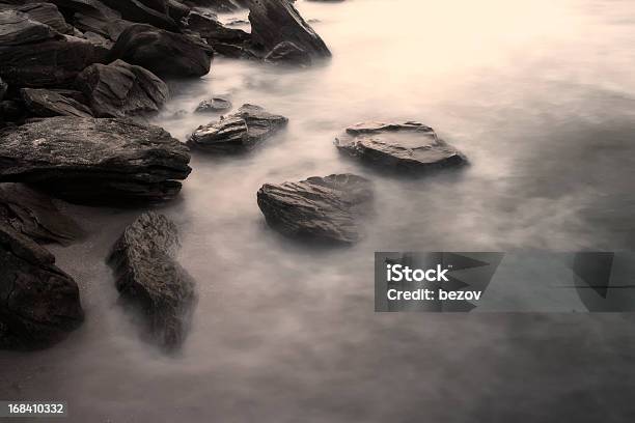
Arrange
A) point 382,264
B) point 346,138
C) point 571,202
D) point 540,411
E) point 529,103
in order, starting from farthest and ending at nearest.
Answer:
point 529,103 → point 346,138 → point 571,202 → point 382,264 → point 540,411

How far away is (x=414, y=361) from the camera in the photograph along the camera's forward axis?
160 inches

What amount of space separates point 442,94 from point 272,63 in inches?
126

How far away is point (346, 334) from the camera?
4.33m

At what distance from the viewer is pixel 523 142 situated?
24.6 feet

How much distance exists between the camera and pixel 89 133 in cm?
603

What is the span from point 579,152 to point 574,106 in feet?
5.69

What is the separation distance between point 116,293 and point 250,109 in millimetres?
4066

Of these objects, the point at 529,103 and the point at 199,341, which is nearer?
the point at 199,341

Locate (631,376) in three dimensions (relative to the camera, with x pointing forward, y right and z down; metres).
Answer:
(3.88, 1.90, 1.00)

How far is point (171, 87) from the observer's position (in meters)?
9.52

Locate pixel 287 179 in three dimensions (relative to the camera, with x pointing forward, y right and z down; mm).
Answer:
(6750, -312, -333)

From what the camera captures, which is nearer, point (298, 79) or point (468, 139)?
point (468, 139)

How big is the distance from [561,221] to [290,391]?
3.12m

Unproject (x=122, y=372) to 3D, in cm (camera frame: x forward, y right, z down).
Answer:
(399, -121, 101)

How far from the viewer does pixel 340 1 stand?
1645cm

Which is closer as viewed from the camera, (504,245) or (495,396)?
(495,396)

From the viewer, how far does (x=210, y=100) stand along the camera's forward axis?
29.1 feet

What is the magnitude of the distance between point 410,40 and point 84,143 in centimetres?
830

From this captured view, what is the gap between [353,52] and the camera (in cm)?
1180

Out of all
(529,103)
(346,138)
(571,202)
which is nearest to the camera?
(571,202)

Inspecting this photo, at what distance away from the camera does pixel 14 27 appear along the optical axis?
755 centimetres

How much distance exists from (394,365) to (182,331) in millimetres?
1439
